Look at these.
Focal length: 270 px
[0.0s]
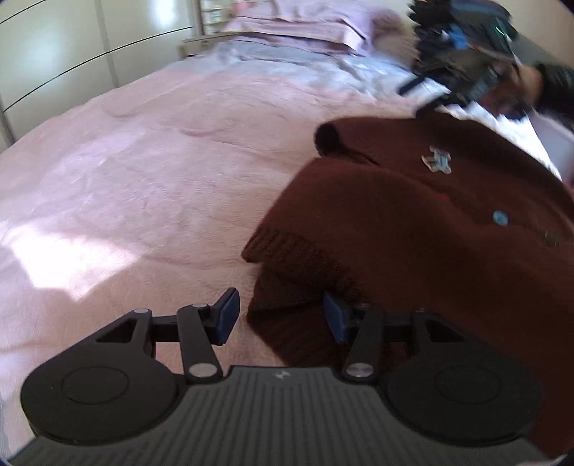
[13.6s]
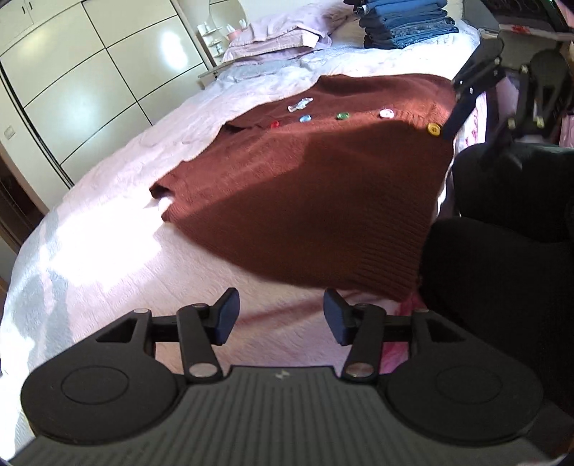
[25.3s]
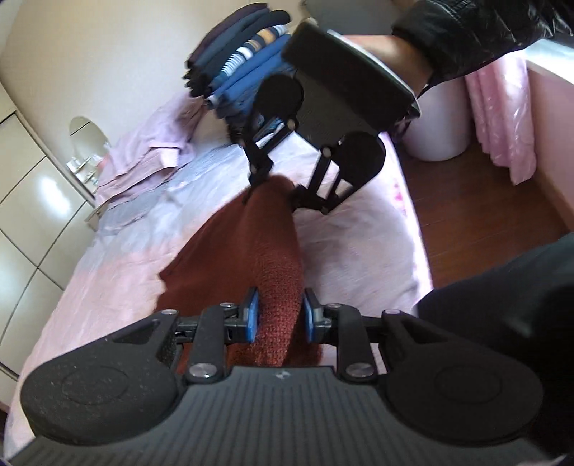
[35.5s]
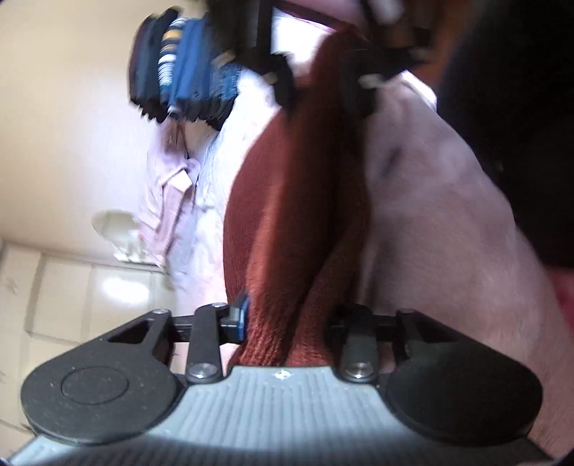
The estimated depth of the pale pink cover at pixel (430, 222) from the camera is 123 mm.
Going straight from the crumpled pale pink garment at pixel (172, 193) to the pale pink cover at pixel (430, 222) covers 1040 mm.
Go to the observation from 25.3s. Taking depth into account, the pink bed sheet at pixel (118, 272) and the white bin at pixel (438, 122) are 1246 mm apart.
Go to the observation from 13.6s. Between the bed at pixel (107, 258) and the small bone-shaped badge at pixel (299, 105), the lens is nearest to the bed.
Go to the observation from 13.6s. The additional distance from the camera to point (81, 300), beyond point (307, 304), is 130 mm.
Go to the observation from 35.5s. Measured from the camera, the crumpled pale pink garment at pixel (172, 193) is 1013 mm away.
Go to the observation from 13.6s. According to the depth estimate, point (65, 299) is 348 mm from the camera.
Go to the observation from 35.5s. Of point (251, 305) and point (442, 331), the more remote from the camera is point (251, 305).
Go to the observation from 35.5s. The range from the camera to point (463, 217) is 115 mm.
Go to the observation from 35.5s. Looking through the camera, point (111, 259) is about 2228 mm away.
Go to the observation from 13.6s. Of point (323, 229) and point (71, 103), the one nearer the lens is point (323, 229).
